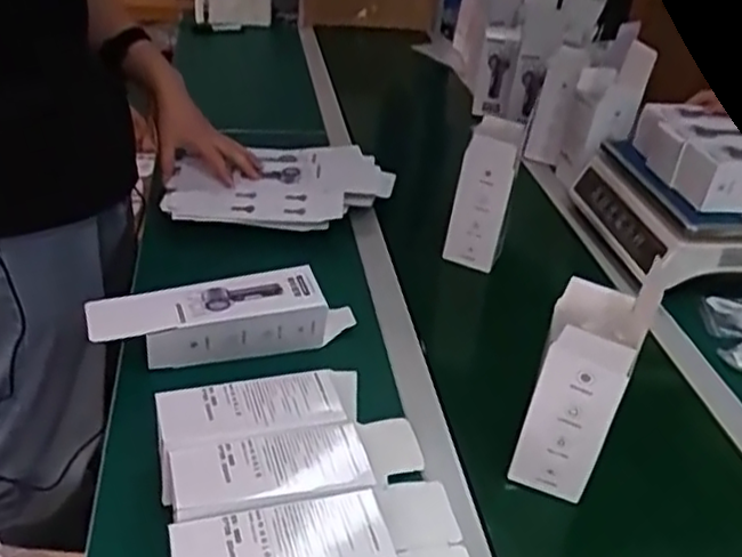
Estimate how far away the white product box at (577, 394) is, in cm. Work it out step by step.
Endpoints: (657, 256), (561, 499)
Physical size ≈ 24.3 cm
Size in the image = √((657 − 561)² + (499 − 256)²) = 261 px
Focal length ≈ 750 px
Depth = focal length × physical size ÷ size in the image = 750 × 24.3 ÷ 261 = 69.8 cm
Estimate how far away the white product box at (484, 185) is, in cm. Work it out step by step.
Endpoints: (500, 118), (468, 267)
Physical size ≈ 20.8 cm
Size in the image = √((500 − 468)² + (267 − 118)²) = 152 px
Depth = focal length × physical size ÷ size in the image = 750 × 20.8 ÷ 152 = 102.6 cm
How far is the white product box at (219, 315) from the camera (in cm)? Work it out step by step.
Endpoints: (89, 339), (325, 298)
Physical size ≈ 26.8 cm
Size in the image = √((325 − 89)² + (339 − 298)²) = 240 px
Depth = focal length × physical size ÷ size in the image = 750 × 26.8 ÷ 240 = 83.8 cm
